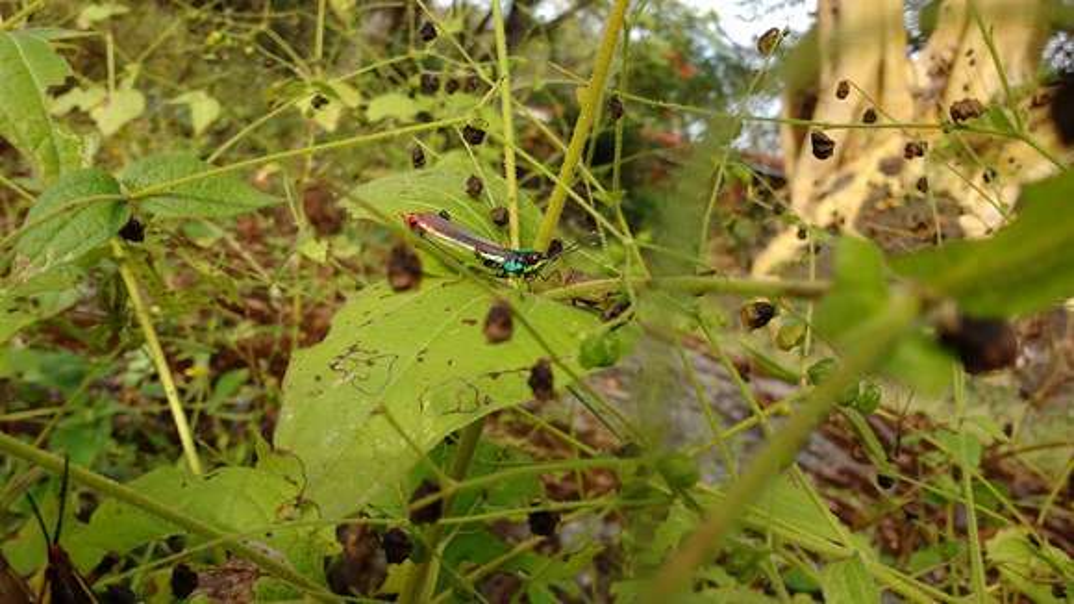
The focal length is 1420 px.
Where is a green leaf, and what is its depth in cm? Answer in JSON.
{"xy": [406, 380], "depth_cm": 30.1}
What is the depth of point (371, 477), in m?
0.29
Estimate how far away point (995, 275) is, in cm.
18.5
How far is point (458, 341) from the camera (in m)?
0.31
